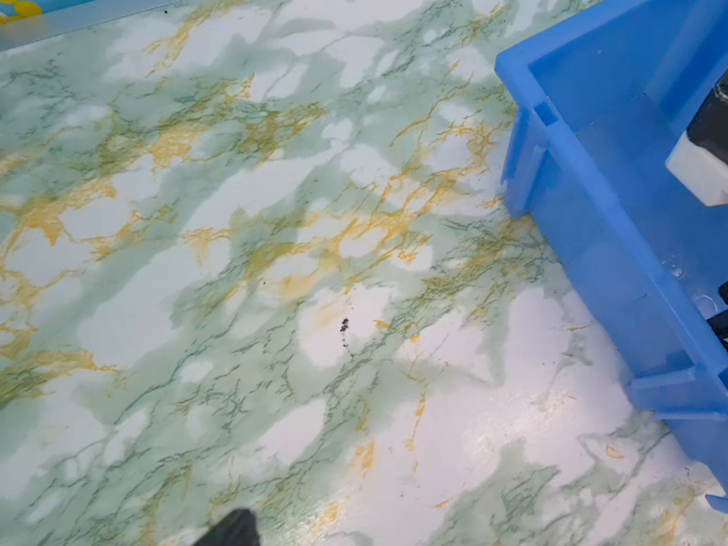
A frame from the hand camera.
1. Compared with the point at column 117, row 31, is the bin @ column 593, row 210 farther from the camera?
Nope.
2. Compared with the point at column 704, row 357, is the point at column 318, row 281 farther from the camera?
Yep.
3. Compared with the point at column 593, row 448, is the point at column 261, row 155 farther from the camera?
Yep.
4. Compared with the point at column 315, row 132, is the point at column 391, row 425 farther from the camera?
Nope.
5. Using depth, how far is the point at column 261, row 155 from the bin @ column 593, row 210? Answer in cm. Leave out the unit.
22
